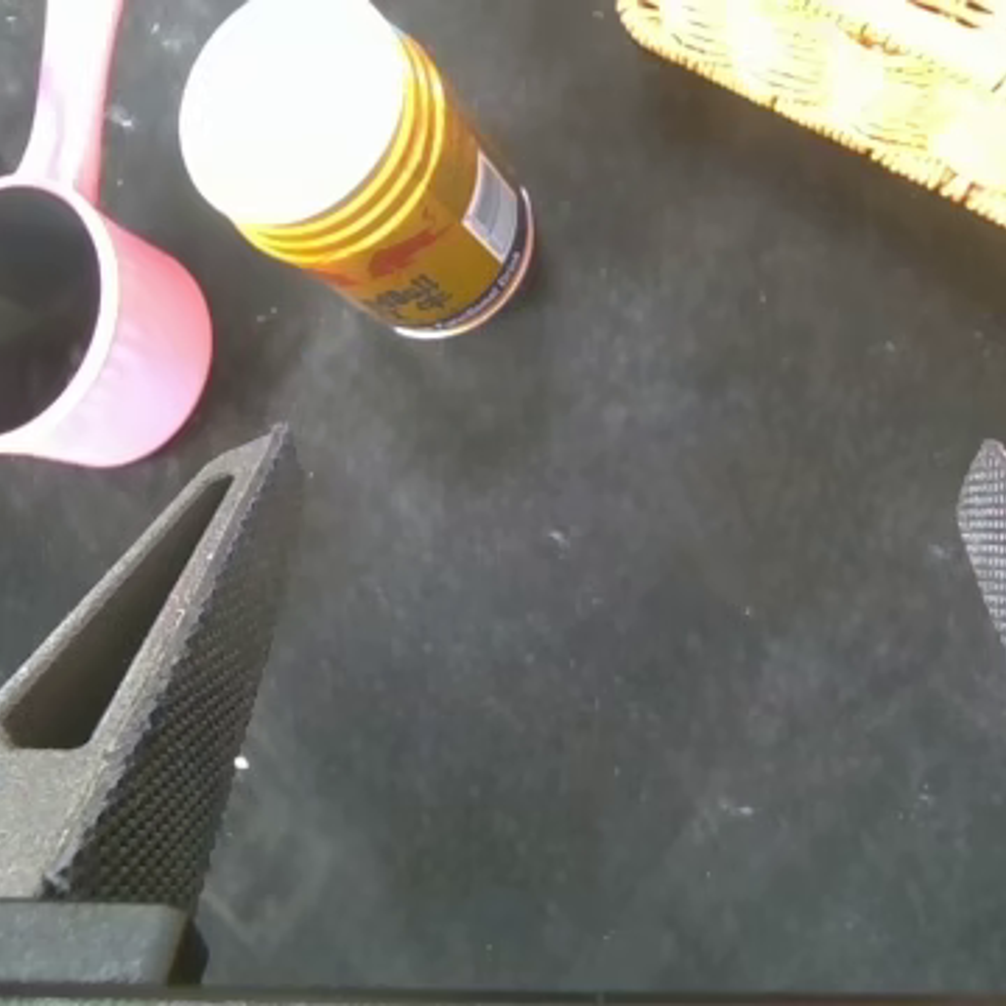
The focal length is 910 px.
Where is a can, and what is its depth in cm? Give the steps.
Position in the image: (342, 166)
Endpoints: (272, 255), (446, 82)
Size in pixels = √((446 - 272)² + (255 - 82)²) = 245 px
Physical size ≈ 6.0 cm
Depth = focal length × physical size / size in pixels = 910 × 6.0 / 245 = 22.3 cm
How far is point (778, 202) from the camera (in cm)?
26.5
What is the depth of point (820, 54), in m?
0.227
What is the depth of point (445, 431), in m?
0.290
